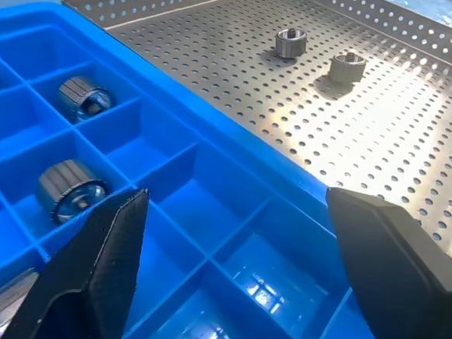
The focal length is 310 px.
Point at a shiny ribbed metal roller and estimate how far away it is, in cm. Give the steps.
Location: (70, 188)
Edges: (43, 205), (92, 172)
Apparent size = sqrt((92 - 43)^2 + (205 - 172)^2) = 59 px
Actual size ≈ 2.9 cm
Distance from the camera = focal length * actual size / apparent size = 310 * 2.9 / 59 = 15.2 cm
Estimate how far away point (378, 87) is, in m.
0.341
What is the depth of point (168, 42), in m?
0.340
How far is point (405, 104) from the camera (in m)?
0.323
